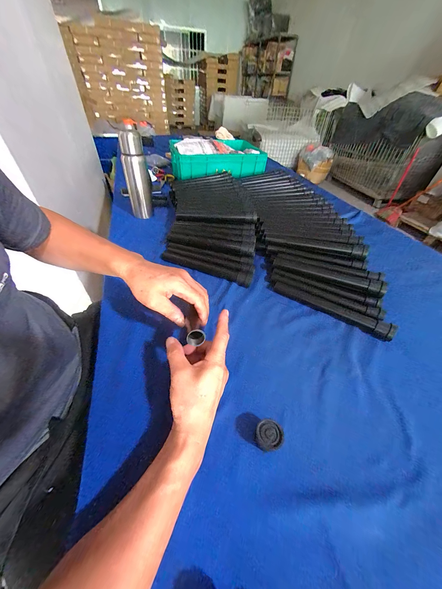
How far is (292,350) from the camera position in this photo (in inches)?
15.77

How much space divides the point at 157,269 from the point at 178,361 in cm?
13.8

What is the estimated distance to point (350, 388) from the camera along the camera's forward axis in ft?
1.162

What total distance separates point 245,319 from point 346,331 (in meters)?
0.205

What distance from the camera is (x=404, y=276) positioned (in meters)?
0.587

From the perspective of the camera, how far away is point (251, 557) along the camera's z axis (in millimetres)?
219

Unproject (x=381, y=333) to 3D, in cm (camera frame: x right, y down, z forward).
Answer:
(31.2, 7.6, 41.0)

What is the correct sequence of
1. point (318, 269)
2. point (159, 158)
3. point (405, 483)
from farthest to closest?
point (159, 158) > point (318, 269) > point (405, 483)

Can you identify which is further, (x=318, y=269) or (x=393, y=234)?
(x=393, y=234)

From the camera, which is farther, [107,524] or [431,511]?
[431,511]

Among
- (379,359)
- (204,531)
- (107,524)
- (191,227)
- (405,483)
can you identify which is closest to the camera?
(107,524)

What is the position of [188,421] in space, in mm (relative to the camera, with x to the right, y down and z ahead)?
(-37, 145, 241)

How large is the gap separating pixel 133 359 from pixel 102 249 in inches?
8.13

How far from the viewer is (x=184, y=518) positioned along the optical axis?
0.797ft

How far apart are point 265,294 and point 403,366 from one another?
0.290m

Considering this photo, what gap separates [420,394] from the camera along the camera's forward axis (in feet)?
1.180

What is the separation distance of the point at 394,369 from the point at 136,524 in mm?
445

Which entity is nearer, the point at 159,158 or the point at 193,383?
the point at 193,383

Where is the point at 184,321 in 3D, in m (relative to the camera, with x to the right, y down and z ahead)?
(-0.059, 0.043, 0.338)

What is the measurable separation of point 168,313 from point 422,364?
1.585 ft

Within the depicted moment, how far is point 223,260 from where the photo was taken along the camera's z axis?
55.8cm

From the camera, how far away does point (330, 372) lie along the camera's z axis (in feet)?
1.222

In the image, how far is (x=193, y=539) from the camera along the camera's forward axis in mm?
230
